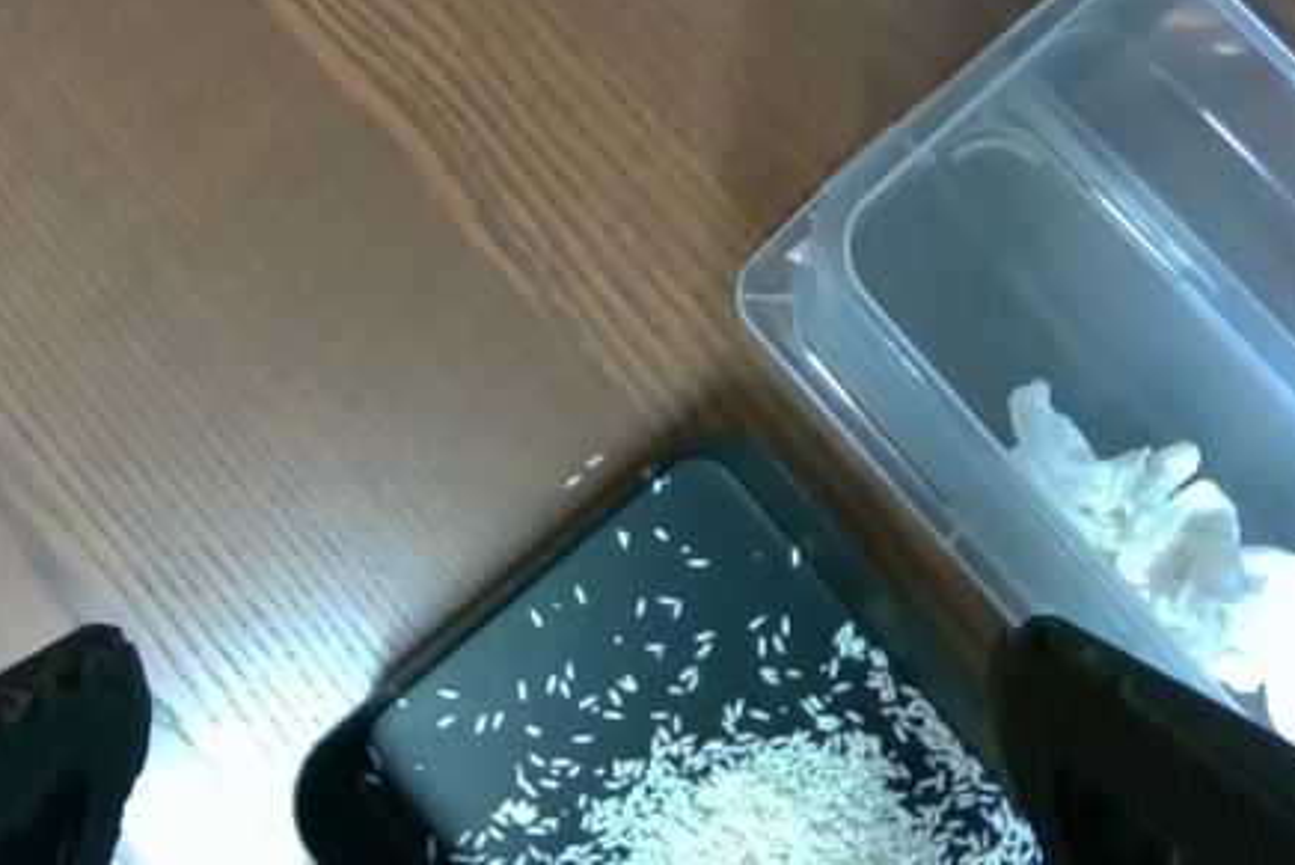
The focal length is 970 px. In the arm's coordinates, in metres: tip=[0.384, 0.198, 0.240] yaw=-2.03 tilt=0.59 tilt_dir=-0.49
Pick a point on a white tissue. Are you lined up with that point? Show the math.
White tissue: pixel (1284, 628)
Where the gripper would land: (544, 518)
Error right in the image ~ 0.232 m
Error up in the image ~ -0.029 m
Image right, in the arm's axes = (cos(yaw), sin(yaw)) = (cos(-2.03), sin(-2.03)) = (-0.443, -0.896)
Image up, in the arm's axes = (-sin(yaw), cos(yaw)) = (0.896, -0.443)
Move = error right * image right + error up * image up = 0.232 * (-0.443, -0.896) + (-0.029) * (0.896, -0.443) = (-0.129, -0.195) m
Goal = tip + move = (0.384, 0.198) + (-0.129, -0.195) = (0.255, 0.003) m
Distance to move = sqrt((-0.129)**2 + (-0.195)**2) = 0.234 m
Lined up (within 0.02 m)? 0.234 >= 0.02, so no
